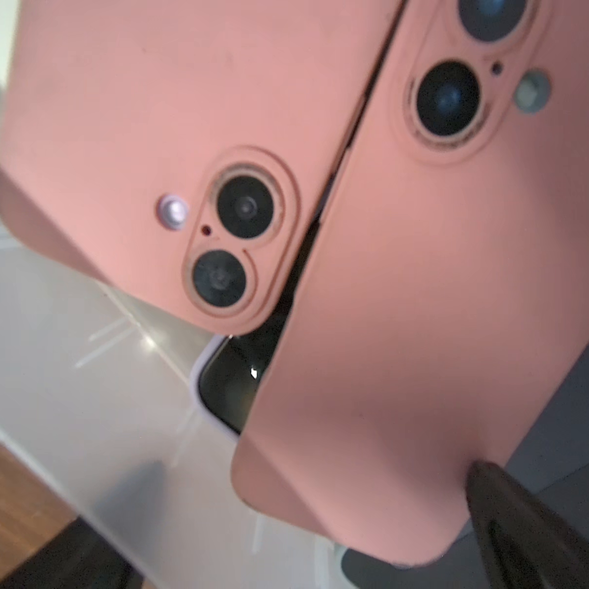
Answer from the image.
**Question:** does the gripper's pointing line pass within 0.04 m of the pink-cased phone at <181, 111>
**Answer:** no

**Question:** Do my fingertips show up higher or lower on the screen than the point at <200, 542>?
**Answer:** higher

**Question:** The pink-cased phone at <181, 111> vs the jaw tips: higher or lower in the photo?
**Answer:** higher

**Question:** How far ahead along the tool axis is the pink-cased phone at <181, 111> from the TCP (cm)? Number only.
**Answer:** 1.2

